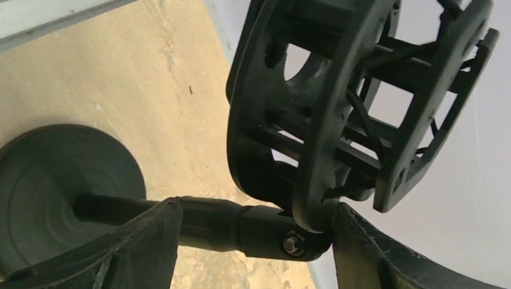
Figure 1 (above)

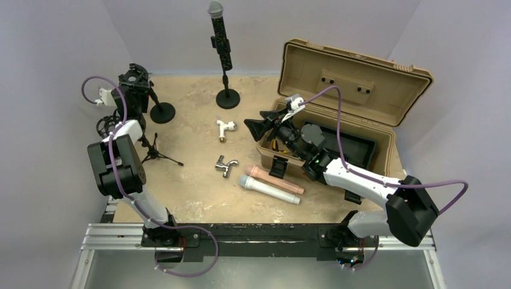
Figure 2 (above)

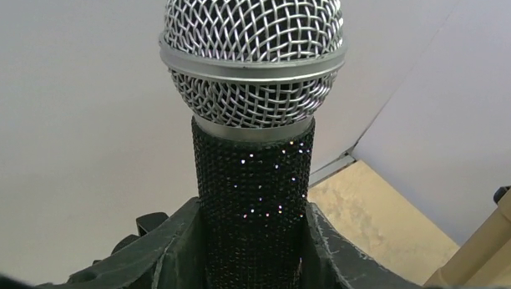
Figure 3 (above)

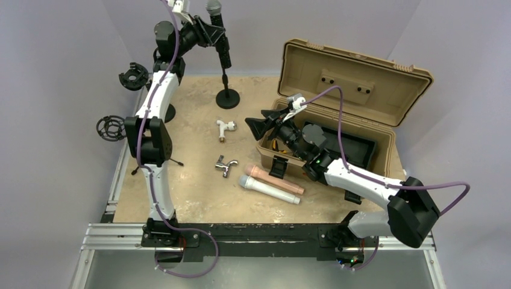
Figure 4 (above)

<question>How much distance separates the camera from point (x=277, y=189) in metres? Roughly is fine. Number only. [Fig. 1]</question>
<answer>0.11</answer>
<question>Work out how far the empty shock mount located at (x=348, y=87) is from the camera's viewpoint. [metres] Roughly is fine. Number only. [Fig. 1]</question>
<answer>0.09</answer>
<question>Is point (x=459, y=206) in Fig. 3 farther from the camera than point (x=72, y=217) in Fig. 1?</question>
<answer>Yes.</answer>
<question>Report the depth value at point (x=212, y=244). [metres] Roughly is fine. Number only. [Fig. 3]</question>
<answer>0.13</answer>
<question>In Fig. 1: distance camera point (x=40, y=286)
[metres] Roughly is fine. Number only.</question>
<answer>0.06</answer>
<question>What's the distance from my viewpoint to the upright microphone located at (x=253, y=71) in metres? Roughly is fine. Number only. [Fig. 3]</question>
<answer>0.09</answer>
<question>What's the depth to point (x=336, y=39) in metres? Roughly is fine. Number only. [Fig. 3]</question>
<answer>0.10</answer>
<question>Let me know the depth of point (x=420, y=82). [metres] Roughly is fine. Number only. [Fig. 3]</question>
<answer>0.79</answer>
